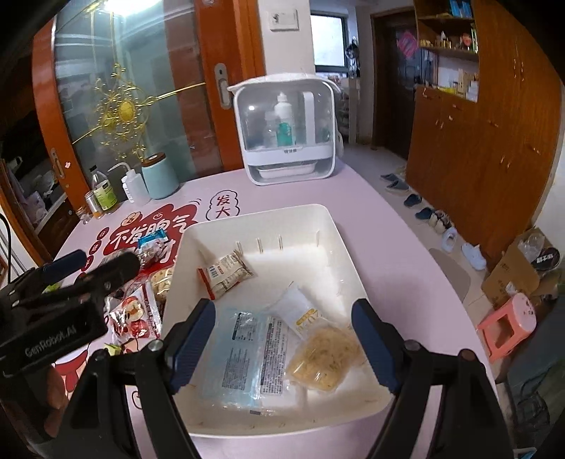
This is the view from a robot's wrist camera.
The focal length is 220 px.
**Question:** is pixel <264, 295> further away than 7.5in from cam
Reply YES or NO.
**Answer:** YES.

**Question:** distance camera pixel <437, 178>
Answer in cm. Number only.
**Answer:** 150

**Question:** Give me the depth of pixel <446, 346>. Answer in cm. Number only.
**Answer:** 23

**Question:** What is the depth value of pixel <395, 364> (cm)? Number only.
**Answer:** 7

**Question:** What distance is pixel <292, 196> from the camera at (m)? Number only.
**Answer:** 0.55

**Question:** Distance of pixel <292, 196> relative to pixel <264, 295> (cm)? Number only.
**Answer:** 30

